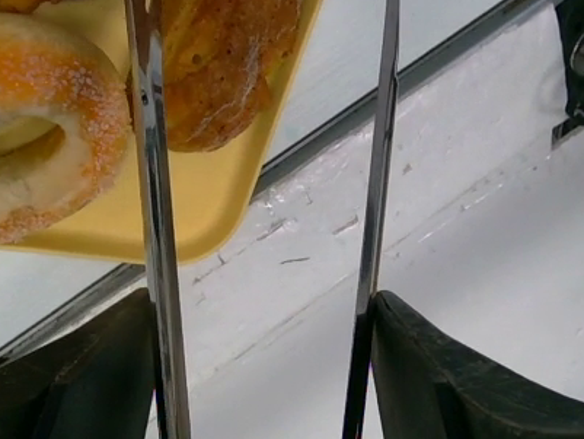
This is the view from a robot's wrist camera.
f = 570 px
camera-to-point at <310, 384> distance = 40.5cm
the point at <478, 394>/the point at <559, 94> closer to camera = the point at <478, 394>
the point at <283, 368> depth (from camera) = 38.2cm
the point at <309, 270> depth (from camera) = 34.0cm
